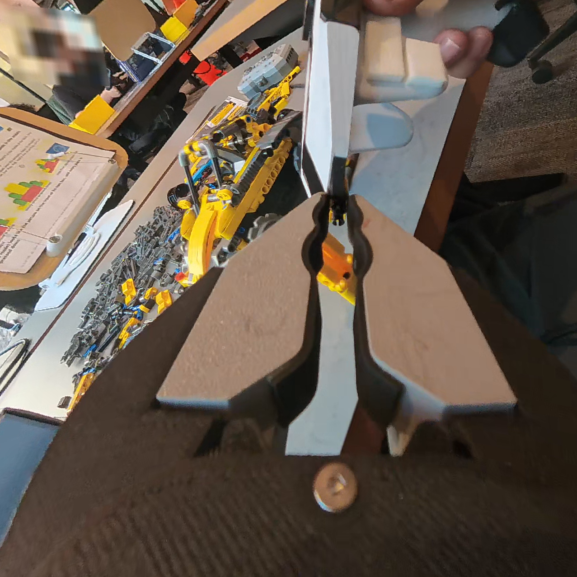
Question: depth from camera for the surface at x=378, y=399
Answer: 7.5 centimetres.

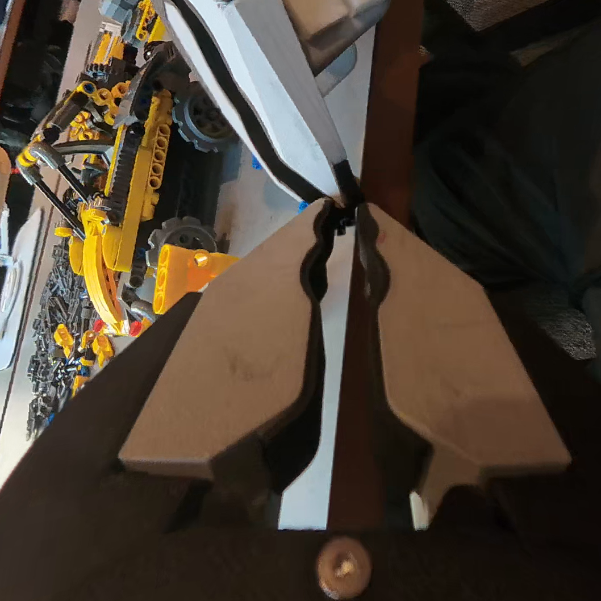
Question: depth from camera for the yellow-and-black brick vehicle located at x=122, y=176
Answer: 25.4 centimetres.

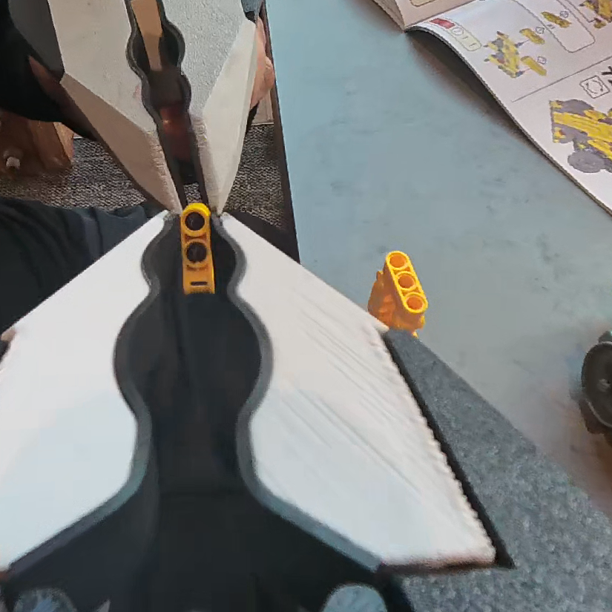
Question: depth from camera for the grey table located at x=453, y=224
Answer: 29.3 centimetres.

